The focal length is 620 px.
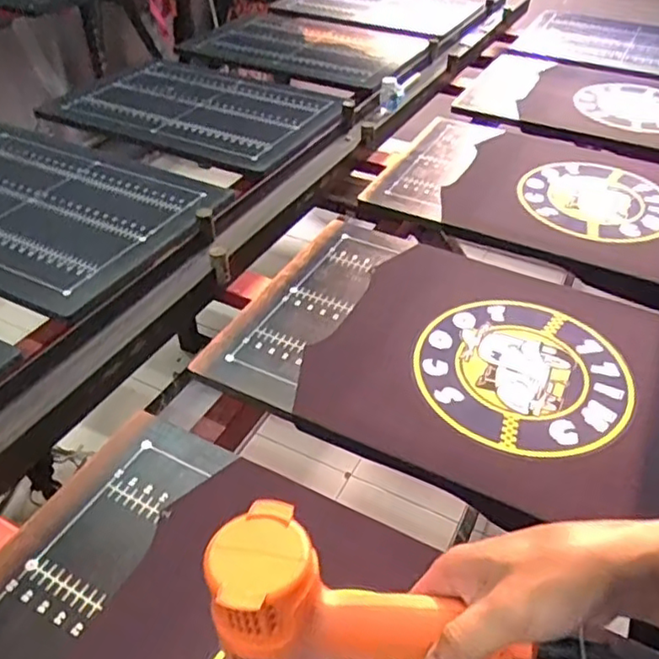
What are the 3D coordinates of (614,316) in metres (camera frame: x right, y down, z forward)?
(0.410, -0.019, 0.896)

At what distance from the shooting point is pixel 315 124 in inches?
51.80

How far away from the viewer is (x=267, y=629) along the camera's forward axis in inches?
13.48

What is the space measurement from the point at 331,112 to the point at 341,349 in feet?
2.389

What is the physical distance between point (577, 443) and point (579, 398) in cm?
7.1

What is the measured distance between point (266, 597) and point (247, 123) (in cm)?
124.5

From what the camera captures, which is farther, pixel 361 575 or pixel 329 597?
pixel 361 575

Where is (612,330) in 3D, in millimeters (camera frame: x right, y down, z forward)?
(401, 2, 885)

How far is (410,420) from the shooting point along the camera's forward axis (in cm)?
73.2

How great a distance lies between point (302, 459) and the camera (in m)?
0.716

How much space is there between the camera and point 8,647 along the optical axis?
0.529 meters

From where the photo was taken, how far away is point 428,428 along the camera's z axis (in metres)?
0.722

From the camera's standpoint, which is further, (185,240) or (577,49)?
(577,49)

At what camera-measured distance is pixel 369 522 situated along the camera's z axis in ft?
2.056

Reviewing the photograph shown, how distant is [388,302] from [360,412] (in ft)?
0.755

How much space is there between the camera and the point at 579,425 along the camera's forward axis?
2.391ft

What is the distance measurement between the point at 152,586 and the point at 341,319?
42.8 cm

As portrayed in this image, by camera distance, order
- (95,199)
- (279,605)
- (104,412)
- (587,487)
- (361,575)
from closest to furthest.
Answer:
(279,605) → (361,575) → (587,487) → (95,199) → (104,412)

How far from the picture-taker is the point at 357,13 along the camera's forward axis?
2.362 m

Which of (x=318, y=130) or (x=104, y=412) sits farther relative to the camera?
(x=104, y=412)

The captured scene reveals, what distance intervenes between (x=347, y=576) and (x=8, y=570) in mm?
322

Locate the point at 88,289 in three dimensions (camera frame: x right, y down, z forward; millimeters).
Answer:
(-356, -59, 920)

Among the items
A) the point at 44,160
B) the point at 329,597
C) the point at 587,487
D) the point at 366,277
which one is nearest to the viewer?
the point at 329,597
